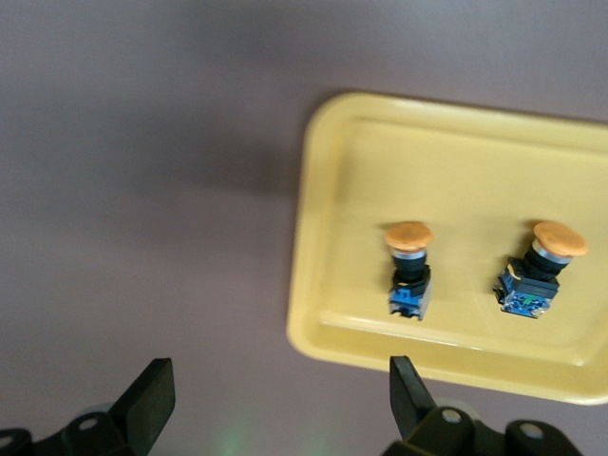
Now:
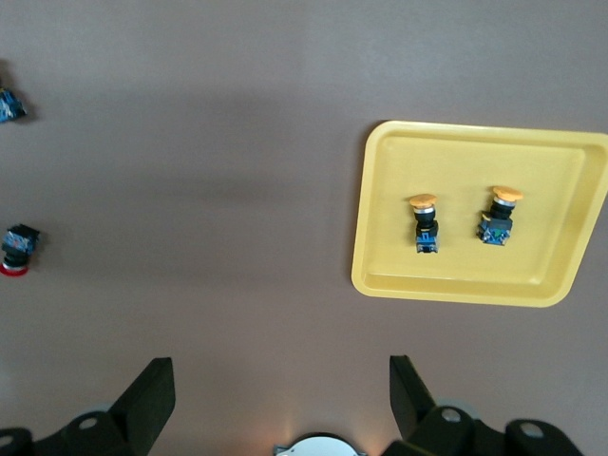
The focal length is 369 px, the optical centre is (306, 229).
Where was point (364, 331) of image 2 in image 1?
[312, 388]
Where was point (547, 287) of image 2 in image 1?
[595, 377]
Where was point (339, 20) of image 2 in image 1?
out of view
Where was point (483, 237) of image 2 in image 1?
[503, 301]
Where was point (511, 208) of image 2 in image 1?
[561, 266]
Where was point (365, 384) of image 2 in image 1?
[314, 443]
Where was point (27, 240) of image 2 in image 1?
out of view
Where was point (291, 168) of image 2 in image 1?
[192, 160]
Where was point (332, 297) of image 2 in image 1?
[266, 344]
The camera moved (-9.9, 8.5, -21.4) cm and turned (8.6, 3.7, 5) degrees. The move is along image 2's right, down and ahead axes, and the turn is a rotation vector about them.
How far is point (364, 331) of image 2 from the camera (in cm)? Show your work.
Match in image 1: (312, 388)
Lens distortion: small
With the camera's turn undone = (312, 388) rotated by (-8.6, -3.7, -5) degrees = (305, 458)
Parallax in y = 458 − 331 = 127 px
Pixels from centre = 458 − 229 = 229 px
Depth = (focal length × move down − pixels from centre × move ahead) / parallax = (369 × 8.5 − 229 × (-21.4)) / 127 = (3136.5 − (-4900.6)) / 127 = 8037.1 / 127 = 63.3 cm
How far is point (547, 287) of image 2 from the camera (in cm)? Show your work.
Match in image 1: (595, 377)
Lens distortion: small
With the camera's turn undone = (595, 377) rotated by (-8.6, -3.7, -5) degrees = (590, 410)
Parallax in y = 410 − 287 = 123 px
Pixels from centre = 410 − 229 = 181 px
Depth = (focal length × move down − pixels from centre × move ahead) / parallax = (369 × 8.5 − 181 × (-21.4)) / 123 = (3136.5 − (-3873.4)) / 123 = 7009.9 / 123 = 57.0 cm
